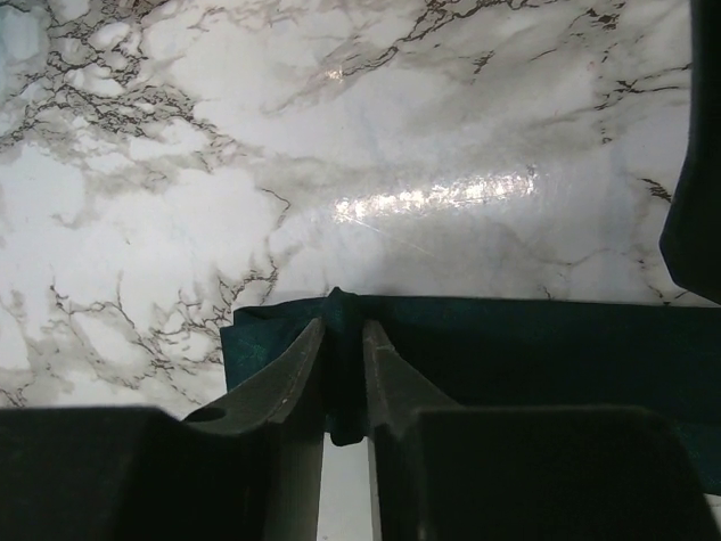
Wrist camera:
<question>whats closer to the camera point (415, 164) or point (48, 343)
[A] point (415, 164) [B] point (48, 343)</question>
<answer>A</answer>
<question>how far away is point (444, 252) from the camera in this shot
[A] 8.4 cm [B] 14.9 cm</question>
<answer>B</answer>
<question>How much farther from the camera is point (313, 208) than point (500, 194)?
[A] 5.8 cm [B] 2.8 cm [C] 11.9 cm [D] 24.3 cm</question>
<answer>B</answer>
<question>What distance separates point (317, 72) from the camera?
[A] 10.8 cm [B] 24.4 cm [C] 16.2 cm</question>
<answer>C</answer>
<question>the depth at point (320, 180)?
[A] 4.3 cm [B] 8.4 cm [C] 16.6 cm</question>
<answer>C</answer>
<question>How far would I have to move to get from point (500, 194) to point (317, 72) in a straight line?
[A] 4.0 cm [B] 1.0 cm [C] 8.0 cm [D] 2.0 cm</question>
<answer>C</answer>
<question>If you stretched a string from point (48, 343) straight to point (444, 252), how long would it be?
[A] 12.4 cm [B] 22.9 cm [C] 42.5 cm</question>
<answer>B</answer>
<question>Give the 3D distance separating point (415, 164) and point (320, 180).
[A] 3.7 cm [B] 7.4 cm</question>
<answer>A</answer>
